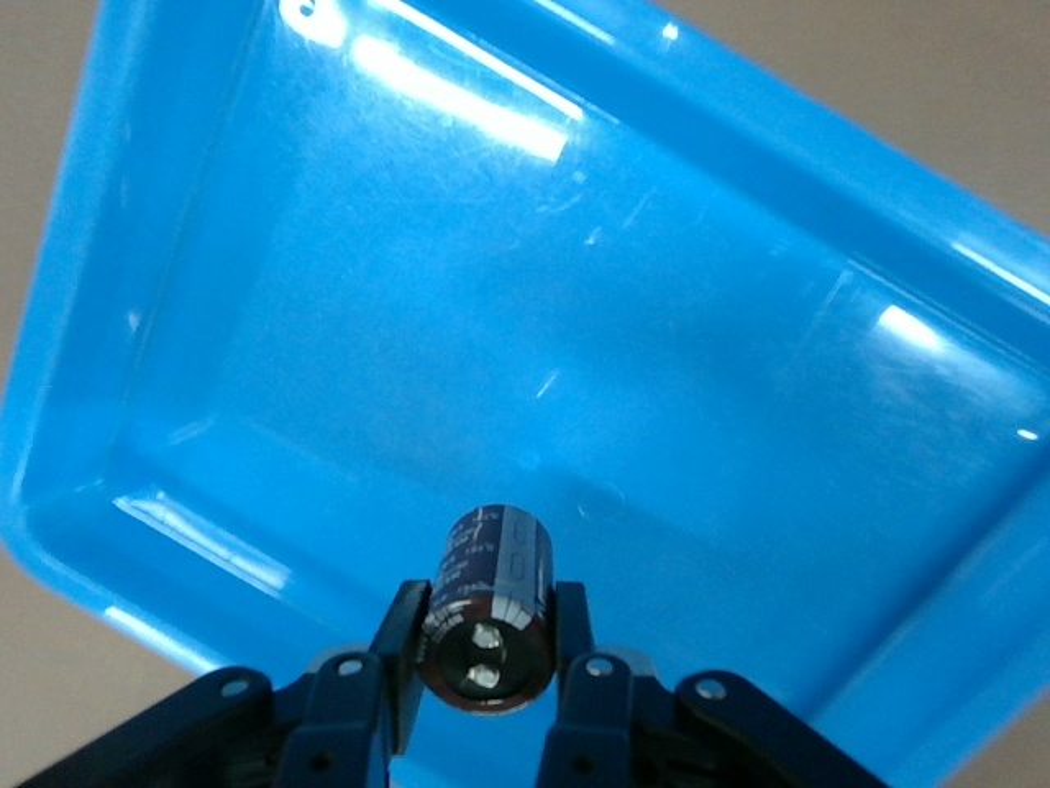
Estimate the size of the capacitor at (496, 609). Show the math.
Physical span ≈ 5.0 cm
Edge pixels: (473, 711), (520, 509)
Span in pixels = √((520 - 473)² + (711 - 509)²) = 207 px
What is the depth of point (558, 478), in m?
0.225
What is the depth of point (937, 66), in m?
0.174
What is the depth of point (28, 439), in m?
0.216
